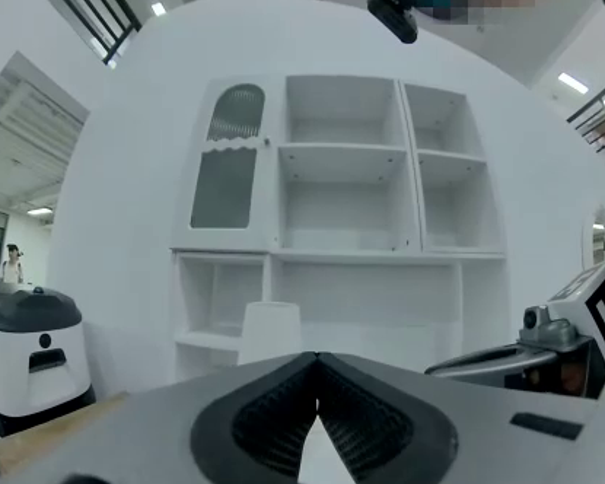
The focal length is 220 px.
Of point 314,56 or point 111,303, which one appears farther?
point 314,56

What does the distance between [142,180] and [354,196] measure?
103.8cm

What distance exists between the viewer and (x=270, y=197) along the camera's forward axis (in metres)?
0.581

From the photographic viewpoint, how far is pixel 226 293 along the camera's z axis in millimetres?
794

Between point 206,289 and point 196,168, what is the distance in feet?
1.338

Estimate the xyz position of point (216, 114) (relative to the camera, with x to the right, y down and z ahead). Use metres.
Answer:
(-0.292, -0.430, 0.662)

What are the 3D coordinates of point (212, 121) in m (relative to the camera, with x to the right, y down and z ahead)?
(-0.302, -0.400, 0.657)

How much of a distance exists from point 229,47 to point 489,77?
65.70 inches

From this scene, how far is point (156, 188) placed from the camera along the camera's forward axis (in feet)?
3.111

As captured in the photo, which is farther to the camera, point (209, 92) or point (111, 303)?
point (111, 303)

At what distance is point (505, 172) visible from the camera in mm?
808

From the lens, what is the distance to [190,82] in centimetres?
108.0

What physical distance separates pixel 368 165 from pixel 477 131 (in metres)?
0.419

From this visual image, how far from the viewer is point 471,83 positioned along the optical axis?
922mm

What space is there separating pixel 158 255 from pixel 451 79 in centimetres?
177.8

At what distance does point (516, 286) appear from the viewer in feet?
2.347

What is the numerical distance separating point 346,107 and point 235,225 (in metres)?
0.665

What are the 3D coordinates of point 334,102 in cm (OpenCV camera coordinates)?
(12.4, -56.1, 79.5)

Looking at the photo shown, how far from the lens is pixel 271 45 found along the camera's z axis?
1.081m

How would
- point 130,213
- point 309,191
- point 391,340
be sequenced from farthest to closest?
point 130,213 → point 309,191 → point 391,340

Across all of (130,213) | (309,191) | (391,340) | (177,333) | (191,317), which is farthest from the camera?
(130,213)

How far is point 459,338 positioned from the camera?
0.690 metres

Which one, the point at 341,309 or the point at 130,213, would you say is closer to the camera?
the point at 341,309
